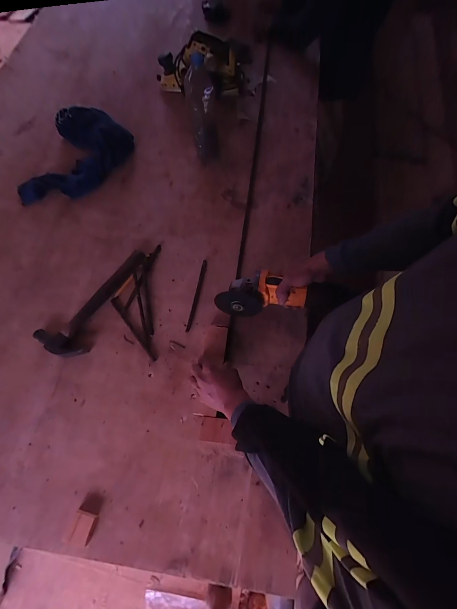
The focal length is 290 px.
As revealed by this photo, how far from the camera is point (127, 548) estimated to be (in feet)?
1.814

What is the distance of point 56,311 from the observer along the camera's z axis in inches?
28.85

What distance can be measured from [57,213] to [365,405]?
922 mm

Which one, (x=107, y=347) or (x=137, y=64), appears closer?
(x=107, y=347)

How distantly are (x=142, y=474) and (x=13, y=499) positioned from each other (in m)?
0.255

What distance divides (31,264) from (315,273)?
746 millimetres

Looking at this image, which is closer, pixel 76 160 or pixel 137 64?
pixel 76 160

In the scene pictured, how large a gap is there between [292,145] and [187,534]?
3.375 ft

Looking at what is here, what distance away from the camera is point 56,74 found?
1123 mm

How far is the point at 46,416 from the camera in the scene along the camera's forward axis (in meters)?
0.643

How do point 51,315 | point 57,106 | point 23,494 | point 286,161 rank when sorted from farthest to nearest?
point 57,106
point 286,161
point 51,315
point 23,494

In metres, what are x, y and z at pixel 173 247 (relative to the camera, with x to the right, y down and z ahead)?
(-0.150, -0.158, 0.804)

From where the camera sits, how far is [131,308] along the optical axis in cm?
73.3

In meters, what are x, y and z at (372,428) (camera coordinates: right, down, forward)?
(0.113, 0.097, 0.230)

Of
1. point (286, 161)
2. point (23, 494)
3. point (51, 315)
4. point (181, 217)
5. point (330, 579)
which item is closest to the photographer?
point (330, 579)

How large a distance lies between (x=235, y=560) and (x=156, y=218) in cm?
81.3

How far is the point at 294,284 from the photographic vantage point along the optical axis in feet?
1.952

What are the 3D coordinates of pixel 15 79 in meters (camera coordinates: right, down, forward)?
(-0.836, -0.882, 1.147)

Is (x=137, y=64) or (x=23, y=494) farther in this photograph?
(x=137, y=64)

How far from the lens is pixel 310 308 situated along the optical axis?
648mm

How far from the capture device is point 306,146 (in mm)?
919

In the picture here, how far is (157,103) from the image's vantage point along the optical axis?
3.067ft

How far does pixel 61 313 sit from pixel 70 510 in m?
0.427
